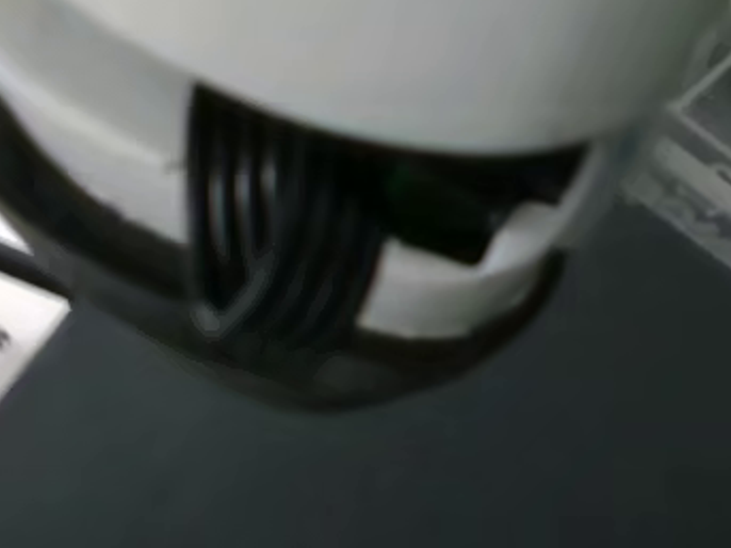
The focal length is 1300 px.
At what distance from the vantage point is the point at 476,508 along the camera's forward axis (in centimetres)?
31.9

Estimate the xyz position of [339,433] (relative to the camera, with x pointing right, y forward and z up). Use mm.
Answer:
(-8, 401, -49)

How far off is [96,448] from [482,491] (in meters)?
0.254

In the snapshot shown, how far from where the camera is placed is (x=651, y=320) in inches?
12.87

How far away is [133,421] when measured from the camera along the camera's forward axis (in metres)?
0.531

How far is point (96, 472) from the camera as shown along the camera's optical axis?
51.6 cm

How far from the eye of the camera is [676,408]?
0.293 metres

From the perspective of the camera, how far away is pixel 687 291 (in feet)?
1.070

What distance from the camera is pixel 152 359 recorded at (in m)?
0.574

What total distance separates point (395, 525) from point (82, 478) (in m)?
0.219

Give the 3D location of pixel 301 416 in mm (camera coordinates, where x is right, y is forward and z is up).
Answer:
(-21, 428, -47)

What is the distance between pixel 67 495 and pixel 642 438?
0.293 metres

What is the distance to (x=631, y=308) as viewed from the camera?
33.8cm

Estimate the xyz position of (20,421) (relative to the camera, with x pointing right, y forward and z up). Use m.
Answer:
(-0.163, 0.634, -0.070)

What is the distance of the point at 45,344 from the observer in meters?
0.710
